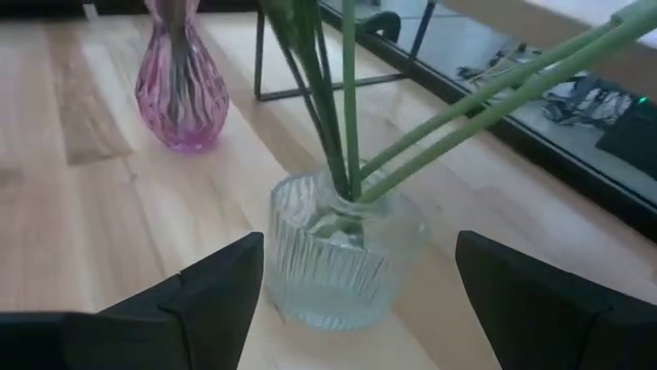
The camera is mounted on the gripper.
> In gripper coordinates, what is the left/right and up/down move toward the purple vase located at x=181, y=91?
4.2 in left, then 1.5 in up
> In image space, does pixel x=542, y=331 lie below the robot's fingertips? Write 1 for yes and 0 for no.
1
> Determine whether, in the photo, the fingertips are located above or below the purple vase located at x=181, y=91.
below
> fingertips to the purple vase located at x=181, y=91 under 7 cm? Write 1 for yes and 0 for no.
0
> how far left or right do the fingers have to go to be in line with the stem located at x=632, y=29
2.5 in right
